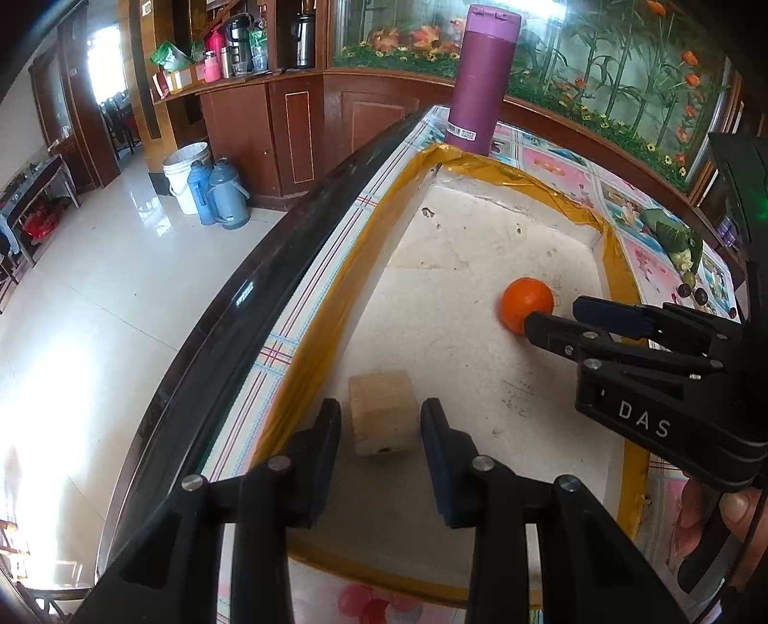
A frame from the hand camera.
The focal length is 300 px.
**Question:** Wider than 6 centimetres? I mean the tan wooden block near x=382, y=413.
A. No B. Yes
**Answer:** A

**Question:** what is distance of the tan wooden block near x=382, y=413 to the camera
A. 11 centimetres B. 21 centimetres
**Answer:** A

